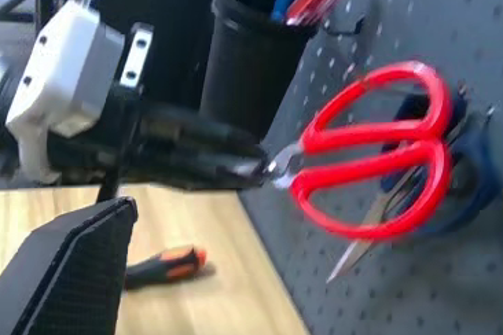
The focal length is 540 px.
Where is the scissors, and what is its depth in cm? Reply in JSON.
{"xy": [417, 137], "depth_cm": 25.6}
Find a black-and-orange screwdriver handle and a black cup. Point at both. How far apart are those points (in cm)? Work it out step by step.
Black-and-orange screwdriver handle: pixel (173, 265), depth ≈ 50.3 cm
Black cup: pixel (256, 52), depth ≈ 39.0 cm
Gap in the image plane ≈ 19.2 cm
Depth gap = 50.3 − 39.0 = 11.3 cm
Distance = √(gap in the image plane² + depth gap²) = √(19.2² + 11.3²) = 22.3 cm
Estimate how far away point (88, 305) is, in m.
0.08
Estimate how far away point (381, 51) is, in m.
0.37
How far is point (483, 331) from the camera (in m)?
0.30
